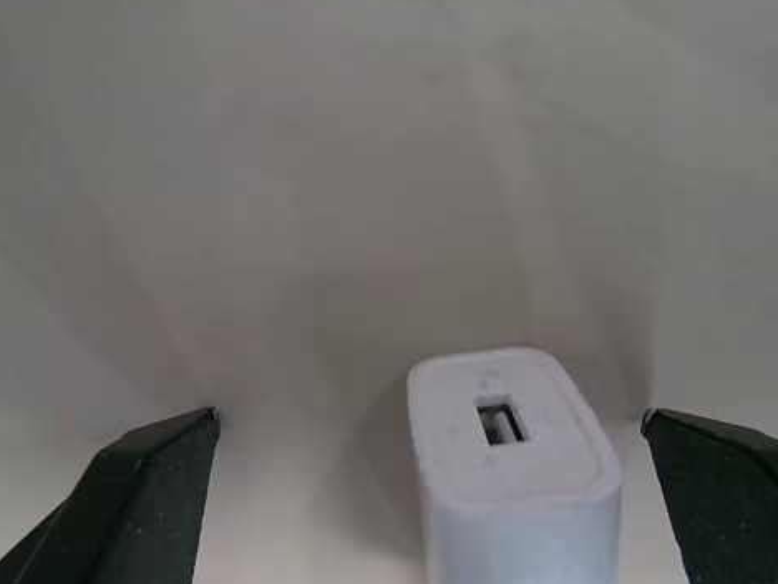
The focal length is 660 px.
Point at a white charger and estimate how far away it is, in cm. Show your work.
Pixel: (520, 470)
Opposite edges: (428, 566), (616, 544)
Span in pixels = sqrt((616 - 428)**2 + (566 - 544)**2) = 189 px
Physical span ~ 2.4 cm
Depth = focal length * physical span / span in pixels = 660 * 2.4 / 189 = 8.4 cm
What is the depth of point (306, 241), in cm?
8.8
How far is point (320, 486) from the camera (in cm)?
11.0
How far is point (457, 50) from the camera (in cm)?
7.8
